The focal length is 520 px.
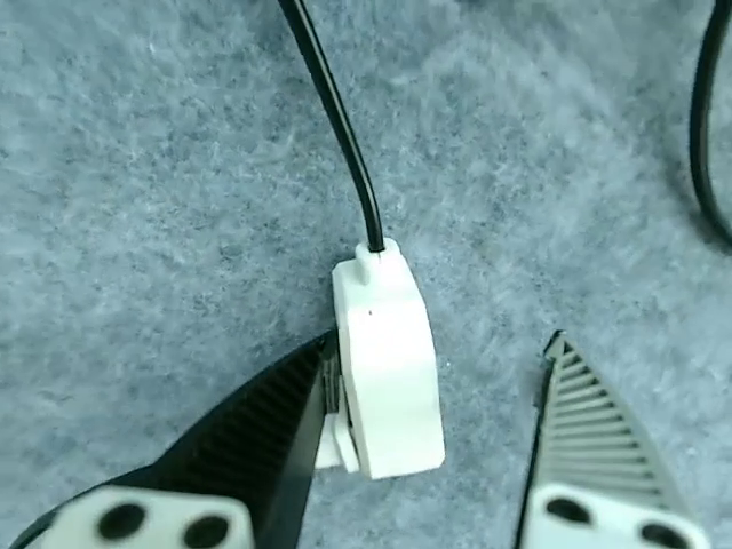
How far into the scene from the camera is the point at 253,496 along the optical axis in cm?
8.1

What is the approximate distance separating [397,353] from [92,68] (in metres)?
0.09

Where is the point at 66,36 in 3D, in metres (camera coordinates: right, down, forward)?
(-0.062, -0.050, 0.108)

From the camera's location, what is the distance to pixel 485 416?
0.501 feet

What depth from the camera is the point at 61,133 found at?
11.6cm

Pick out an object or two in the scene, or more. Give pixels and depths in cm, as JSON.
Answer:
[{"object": "white plug", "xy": [388, 382], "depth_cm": 11.1}, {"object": "counter", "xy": [137, 173], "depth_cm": 12.1}]

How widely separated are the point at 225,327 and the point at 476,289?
0.221ft

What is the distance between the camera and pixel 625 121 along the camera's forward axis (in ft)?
0.40

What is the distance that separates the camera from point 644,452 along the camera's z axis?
0.288 feet

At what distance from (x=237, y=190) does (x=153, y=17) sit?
39 millimetres

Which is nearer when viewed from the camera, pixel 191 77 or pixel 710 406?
pixel 191 77

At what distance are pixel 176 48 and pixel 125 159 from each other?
0.03 meters

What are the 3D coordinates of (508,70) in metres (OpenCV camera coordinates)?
(0.032, -0.045, 0.115)

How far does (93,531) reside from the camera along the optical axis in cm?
6.9

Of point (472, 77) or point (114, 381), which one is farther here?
point (114, 381)

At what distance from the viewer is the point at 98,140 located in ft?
0.38

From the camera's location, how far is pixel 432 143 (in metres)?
0.12

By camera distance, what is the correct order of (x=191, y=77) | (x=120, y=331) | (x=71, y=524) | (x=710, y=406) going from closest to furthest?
(x=71, y=524) < (x=191, y=77) < (x=120, y=331) < (x=710, y=406)
